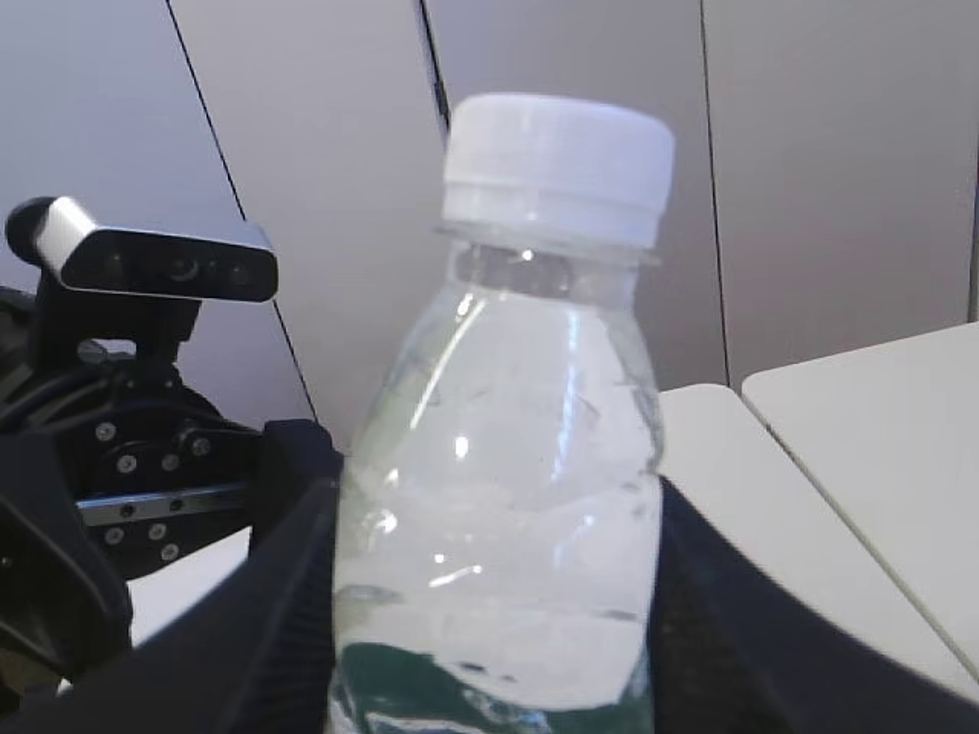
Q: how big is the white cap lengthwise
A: 3.1 centimeters
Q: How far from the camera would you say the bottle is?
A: 8.9 centimeters
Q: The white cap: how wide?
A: 1.7 centimeters
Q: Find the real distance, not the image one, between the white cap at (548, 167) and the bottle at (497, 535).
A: 4.6 centimeters
